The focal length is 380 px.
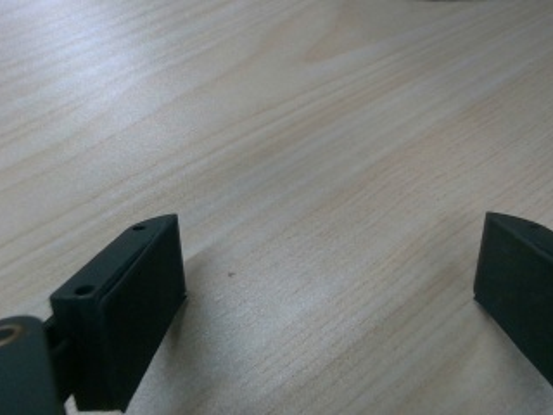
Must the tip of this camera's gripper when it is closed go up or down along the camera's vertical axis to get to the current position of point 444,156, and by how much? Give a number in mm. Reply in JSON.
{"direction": "up", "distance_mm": 25}

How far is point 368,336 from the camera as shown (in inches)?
3.85

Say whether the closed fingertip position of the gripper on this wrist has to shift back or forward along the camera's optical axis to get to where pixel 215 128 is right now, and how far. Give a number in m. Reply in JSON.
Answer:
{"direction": "forward", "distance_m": 0.022}

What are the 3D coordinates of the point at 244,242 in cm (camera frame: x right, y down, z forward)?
(-0.9, 1.1, 11.3)

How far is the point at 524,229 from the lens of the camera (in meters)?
0.08

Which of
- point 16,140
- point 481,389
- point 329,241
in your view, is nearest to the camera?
point 481,389

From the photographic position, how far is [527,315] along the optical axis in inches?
2.81

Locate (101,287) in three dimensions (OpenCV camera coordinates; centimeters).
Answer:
(-2.8, 1.3, 6.2)

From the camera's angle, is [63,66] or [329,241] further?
[63,66]

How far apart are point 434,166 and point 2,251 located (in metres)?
0.14

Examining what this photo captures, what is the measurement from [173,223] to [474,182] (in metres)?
0.10

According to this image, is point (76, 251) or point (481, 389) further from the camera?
point (76, 251)

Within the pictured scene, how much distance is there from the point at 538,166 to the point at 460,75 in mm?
47

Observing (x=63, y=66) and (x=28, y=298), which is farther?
(x=63, y=66)

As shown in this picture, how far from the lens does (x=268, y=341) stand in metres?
0.10

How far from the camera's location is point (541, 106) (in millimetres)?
133

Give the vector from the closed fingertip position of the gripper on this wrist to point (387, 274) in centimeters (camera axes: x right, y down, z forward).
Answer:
(1.5, 1.2, -0.7)

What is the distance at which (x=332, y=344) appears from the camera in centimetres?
9.7

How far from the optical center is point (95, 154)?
0.430 ft

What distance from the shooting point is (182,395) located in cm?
9.4

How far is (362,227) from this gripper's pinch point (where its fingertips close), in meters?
0.009

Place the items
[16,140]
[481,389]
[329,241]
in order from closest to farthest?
[481,389], [329,241], [16,140]

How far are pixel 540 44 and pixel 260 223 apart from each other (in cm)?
14.1

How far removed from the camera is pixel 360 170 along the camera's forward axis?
12.3 centimetres

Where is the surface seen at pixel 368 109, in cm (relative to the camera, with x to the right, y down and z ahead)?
(3.4, -3.6, 13.6)

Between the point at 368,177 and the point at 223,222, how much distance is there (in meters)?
0.05
